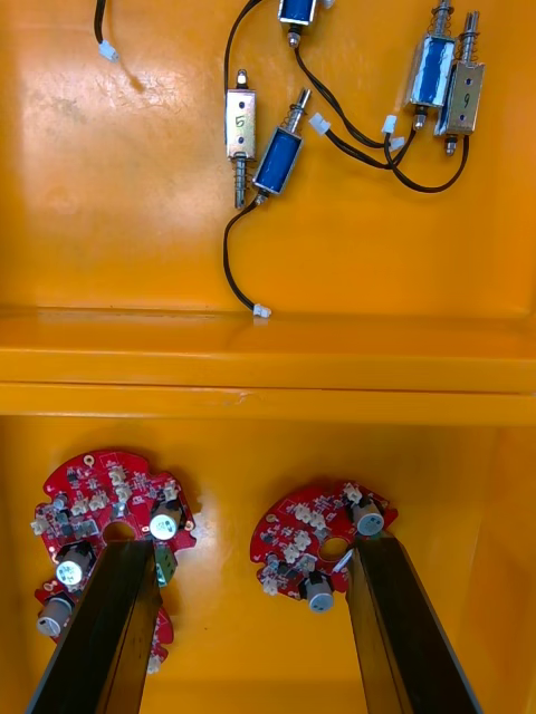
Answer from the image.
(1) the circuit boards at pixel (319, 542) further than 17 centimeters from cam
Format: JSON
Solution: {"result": true}
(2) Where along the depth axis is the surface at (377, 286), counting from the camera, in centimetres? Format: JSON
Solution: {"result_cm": 23.9}
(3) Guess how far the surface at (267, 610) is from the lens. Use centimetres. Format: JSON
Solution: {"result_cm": 29.3}
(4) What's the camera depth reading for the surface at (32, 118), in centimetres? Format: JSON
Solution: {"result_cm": 21.4}
